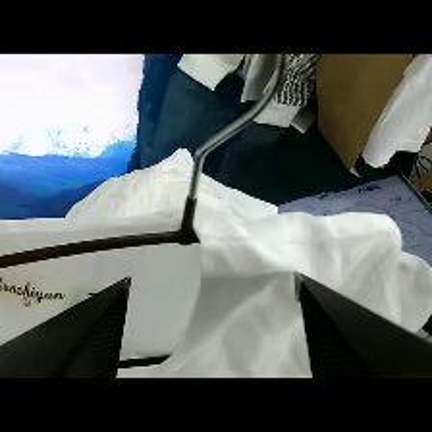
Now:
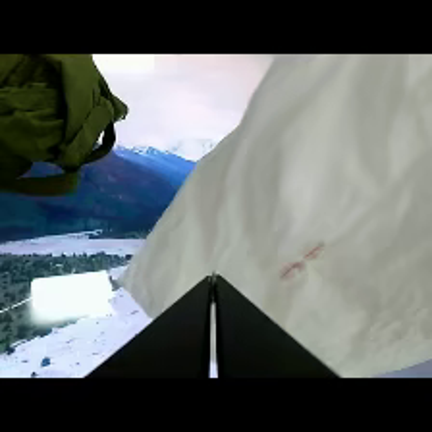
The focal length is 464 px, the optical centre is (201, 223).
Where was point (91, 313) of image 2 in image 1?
out of view
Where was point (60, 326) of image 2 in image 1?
out of view
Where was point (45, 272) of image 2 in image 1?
out of view
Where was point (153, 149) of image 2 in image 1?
out of view
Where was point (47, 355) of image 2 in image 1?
out of view
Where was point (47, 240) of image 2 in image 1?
out of view
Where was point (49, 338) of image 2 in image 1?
out of view
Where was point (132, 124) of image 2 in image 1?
out of view
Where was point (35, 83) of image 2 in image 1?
out of view
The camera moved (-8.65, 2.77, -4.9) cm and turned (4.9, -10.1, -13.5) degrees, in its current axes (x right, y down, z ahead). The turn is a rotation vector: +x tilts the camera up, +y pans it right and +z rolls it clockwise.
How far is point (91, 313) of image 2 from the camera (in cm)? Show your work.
Same point in image 1: out of view, so can't triangulate
Depth ~ 61.3 cm
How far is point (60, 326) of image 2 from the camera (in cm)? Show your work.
Same point in image 1: out of view, so can't triangulate
Depth ~ 59.0 cm
